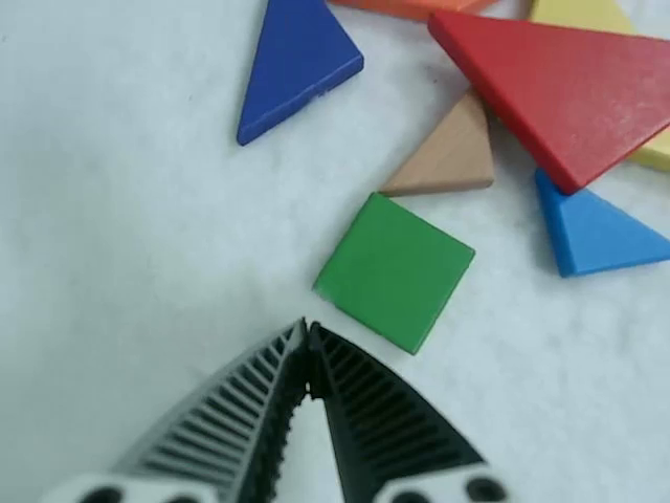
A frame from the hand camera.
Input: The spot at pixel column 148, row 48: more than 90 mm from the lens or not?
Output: Yes
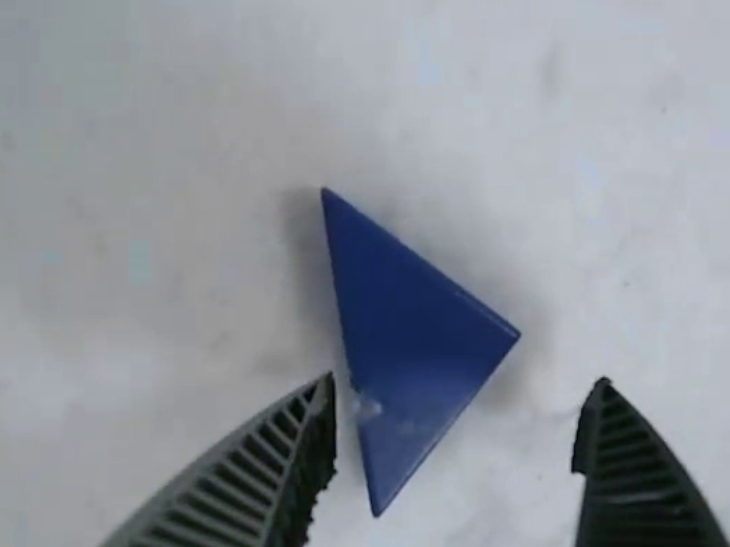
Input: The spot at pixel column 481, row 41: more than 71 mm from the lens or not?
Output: Yes
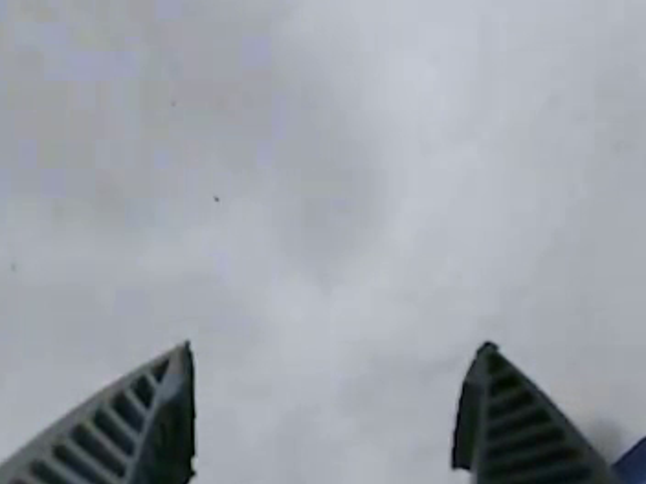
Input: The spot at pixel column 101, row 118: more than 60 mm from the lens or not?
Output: Yes
